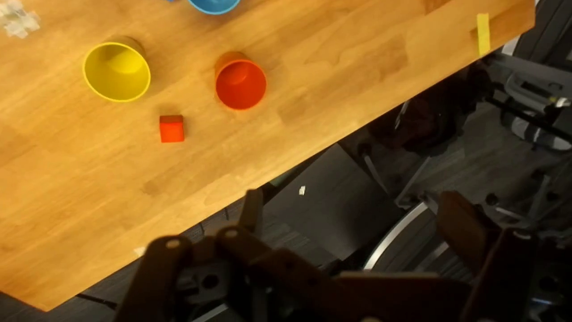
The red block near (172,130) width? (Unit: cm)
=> Close to 3.8 centimetres.
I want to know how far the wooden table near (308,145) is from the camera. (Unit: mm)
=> It's roughly 671 millimetres from the lens.
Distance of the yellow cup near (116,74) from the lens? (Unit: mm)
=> 491 millimetres.
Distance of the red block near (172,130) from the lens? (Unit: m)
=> Estimated at 0.539 metres.
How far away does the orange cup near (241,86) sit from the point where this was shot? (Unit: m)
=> 0.547 metres, roughly.
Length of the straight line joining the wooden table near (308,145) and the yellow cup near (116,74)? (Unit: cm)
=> Roughly 36.2 centimetres in a straight line.
